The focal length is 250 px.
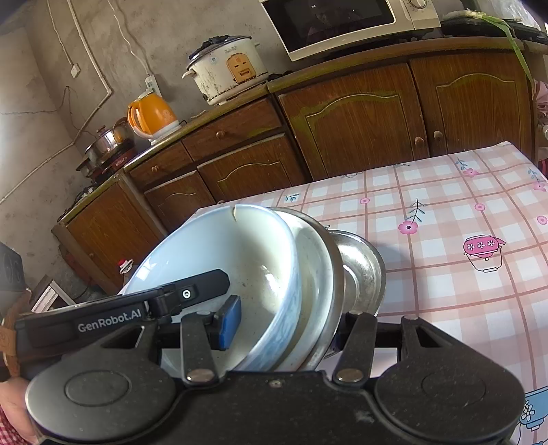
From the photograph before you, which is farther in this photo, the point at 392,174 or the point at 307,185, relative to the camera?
the point at 307,185

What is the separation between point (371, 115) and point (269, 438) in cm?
77.8

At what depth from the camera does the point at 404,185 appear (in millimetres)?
482

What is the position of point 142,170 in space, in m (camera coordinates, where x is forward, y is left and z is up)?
(1.032, 0.613, 0.320)

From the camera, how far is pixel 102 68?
1.11m

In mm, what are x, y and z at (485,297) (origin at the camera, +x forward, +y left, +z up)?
(240, -273, -75)

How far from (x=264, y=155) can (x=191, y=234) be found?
29.16 inches

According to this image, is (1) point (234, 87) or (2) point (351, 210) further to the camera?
(1) point (234, 87)

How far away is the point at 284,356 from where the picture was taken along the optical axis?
9.4cm

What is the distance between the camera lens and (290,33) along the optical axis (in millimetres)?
589

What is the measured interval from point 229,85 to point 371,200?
2.292 feet

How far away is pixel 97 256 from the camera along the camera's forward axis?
3.604ft

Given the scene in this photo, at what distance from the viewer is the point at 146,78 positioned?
1144 millimetres

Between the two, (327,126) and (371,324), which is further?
(327,126)

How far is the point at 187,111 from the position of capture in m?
1.27

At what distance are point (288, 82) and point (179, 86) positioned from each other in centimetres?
88.5

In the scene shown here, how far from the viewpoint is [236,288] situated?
0.526 feet

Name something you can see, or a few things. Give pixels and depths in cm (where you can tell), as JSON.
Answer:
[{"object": "white bowl", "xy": [219, 253], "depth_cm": 16.6}, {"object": "steel bowl", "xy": [360, 267]}]
